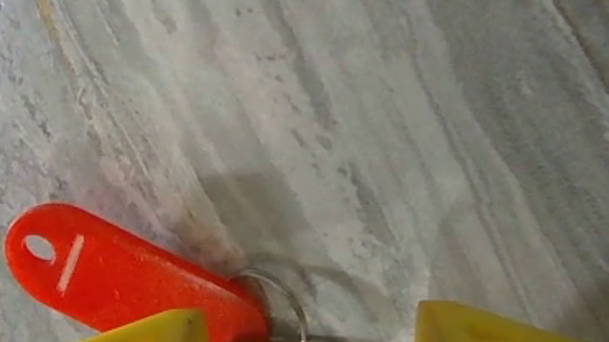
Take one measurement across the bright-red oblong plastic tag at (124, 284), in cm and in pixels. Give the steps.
Real size ≈ 4.8 cm
Edges: (6, 233), (255, 340)
Size in pixels = √((255 − 6)² + (340 − 233)²) = 271 px
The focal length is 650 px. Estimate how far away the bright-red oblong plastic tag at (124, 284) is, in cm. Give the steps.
Depth = focal length × real size ÷ size in pixels = 650 × 4.8 ÷ 271 = 11.5 cm
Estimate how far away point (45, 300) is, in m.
0.113
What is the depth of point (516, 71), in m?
0.086
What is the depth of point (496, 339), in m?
0.079
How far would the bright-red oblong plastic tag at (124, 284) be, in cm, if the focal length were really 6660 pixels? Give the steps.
Depth = focal length × real size ÷ size in pixels = 6660 × 4.8 ÷ 271 = 118.0 cm
